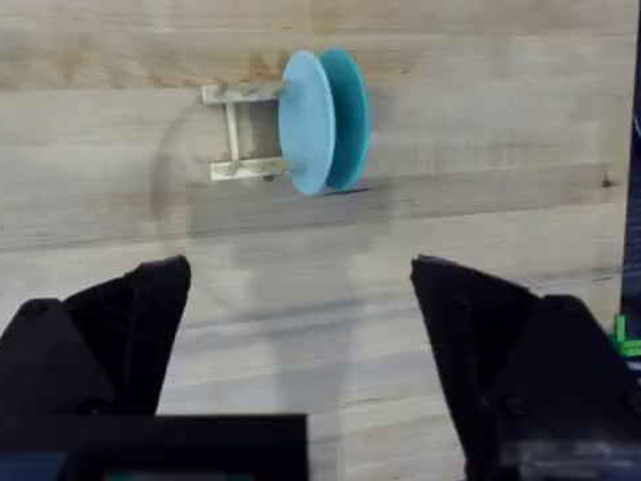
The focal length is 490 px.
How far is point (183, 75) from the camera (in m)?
0.43
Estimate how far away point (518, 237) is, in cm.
53.7
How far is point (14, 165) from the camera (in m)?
0.41
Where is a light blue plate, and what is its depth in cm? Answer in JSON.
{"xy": [306, 102], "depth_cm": 38.7}
